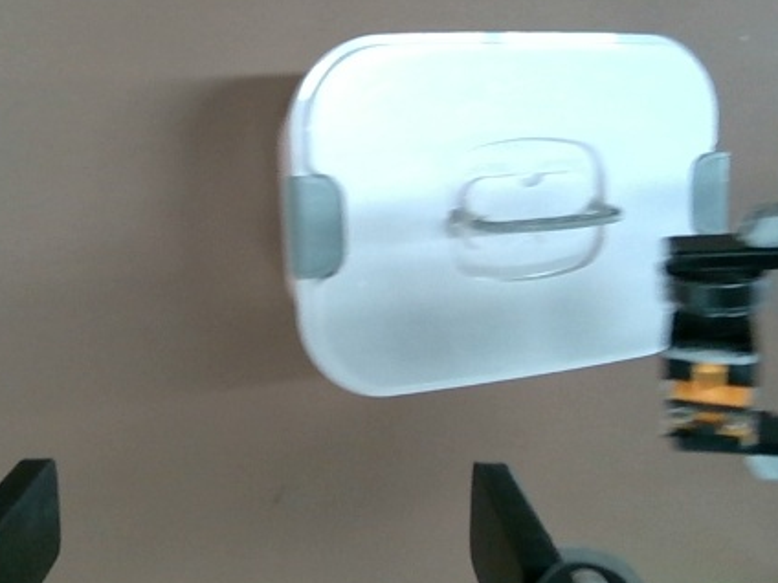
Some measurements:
Q1. For someone facing the lens head-on, which arm, left or right, could reach the held switch at (716, 382) without crossing their body?
A1. Left

Q2. Pushed sideways the long way to the frame's border, which border does the held switch at (716, 382) hit, right or left?
A2. Left

